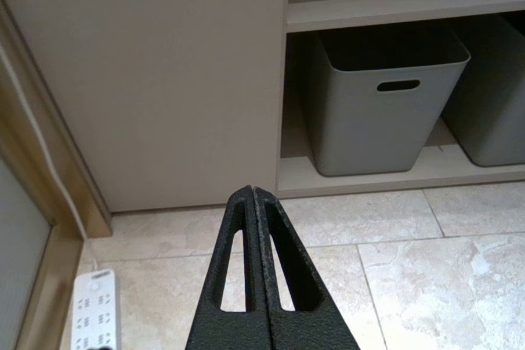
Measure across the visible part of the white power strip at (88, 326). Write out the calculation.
Actual size ≈ 9.6 cm
Endpoints: (71, 327), (118, 325)
Size in pixels = √((118 - 71)² + (327 - 325)²) = 47 px
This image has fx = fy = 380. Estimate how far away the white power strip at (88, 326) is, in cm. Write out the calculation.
Depth = focal length × actual size / size in pixels = 380 × 9.6 / 47 = 77.6 cm
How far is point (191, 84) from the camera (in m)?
0.666
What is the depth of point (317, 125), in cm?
88.9
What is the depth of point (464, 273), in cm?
79.8
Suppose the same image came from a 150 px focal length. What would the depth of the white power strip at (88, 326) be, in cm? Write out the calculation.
Depth = focal length × actual size / size in pixels = 150 × 9.6 / 47 = 30.6 cm
